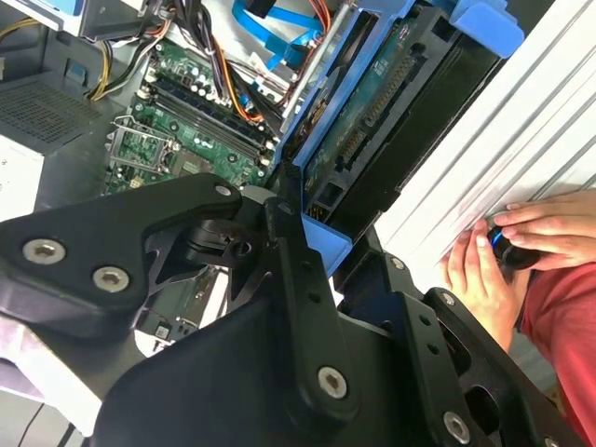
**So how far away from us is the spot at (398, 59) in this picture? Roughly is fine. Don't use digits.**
one hundred eight millimetres

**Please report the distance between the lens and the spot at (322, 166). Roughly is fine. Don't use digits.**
one hundred thirty-four millimetres

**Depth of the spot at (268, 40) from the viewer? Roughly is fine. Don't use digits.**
two hundred twenty-four millimetres

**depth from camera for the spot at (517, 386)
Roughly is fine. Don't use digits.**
eighty-nine millimetres

